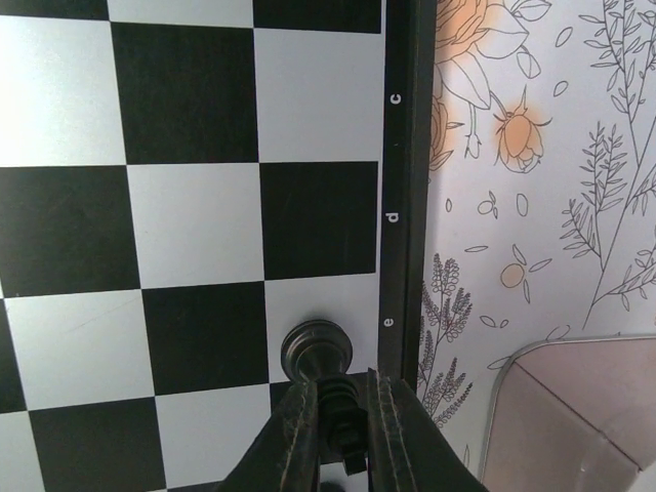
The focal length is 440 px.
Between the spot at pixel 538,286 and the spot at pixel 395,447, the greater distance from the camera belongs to the spot at pixel 538,286.
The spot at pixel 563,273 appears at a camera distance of 159 millimetres.
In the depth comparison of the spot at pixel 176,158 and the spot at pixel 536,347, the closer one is the spot at pixel 176,158.
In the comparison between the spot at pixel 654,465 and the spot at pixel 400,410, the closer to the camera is the spot at pixel 400,410.
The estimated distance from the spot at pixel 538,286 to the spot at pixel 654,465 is 65 millimetres.
